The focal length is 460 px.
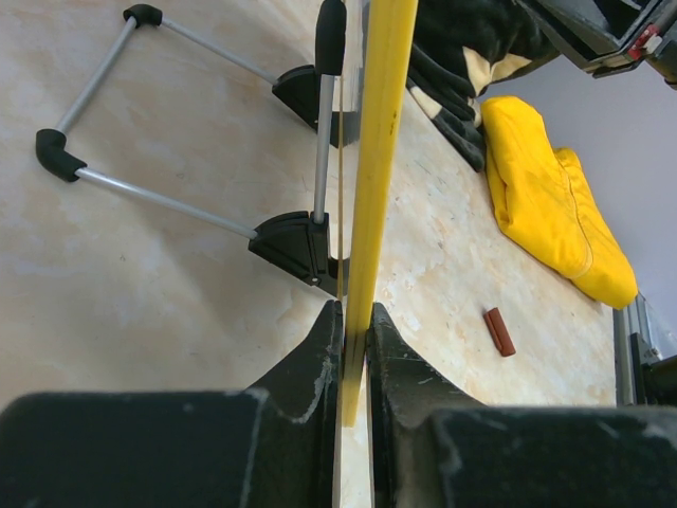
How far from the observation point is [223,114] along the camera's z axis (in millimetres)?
294

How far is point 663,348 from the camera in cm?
74.0

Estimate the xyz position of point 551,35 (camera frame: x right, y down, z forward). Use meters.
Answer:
(0.139, -0.143, 0.290)

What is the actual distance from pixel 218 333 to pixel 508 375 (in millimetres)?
252

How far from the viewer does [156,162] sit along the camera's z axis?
239 millimetres

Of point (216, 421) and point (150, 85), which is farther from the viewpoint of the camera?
point (150, 85)

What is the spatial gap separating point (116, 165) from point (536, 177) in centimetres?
50.8

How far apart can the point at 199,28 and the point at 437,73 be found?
32.4 cm

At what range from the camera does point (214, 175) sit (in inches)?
10.26

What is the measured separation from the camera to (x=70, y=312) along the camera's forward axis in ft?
0.57

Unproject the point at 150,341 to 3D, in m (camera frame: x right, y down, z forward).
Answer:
(-0.076, 0.036, 0.188)

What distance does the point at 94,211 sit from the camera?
0.20 meters

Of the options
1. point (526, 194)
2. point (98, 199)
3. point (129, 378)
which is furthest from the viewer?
point (526, 194)

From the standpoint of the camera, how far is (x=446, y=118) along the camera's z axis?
0.57m

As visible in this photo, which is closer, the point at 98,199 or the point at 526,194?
the point at 98,199

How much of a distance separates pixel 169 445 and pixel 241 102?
30.5 centimetres

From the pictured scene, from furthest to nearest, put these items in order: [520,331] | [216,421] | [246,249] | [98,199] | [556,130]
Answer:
[556,130] → [520,331] → [246,249] → [98,199] → [216,421]

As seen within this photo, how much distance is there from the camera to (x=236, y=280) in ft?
0.76

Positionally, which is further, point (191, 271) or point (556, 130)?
point (556, 130)

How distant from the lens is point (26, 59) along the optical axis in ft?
0.72

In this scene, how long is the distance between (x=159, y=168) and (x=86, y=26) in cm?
9.6

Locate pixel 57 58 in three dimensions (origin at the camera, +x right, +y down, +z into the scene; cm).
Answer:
(-14.1, -9.8, 23.2)

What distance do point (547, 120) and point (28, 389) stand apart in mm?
831
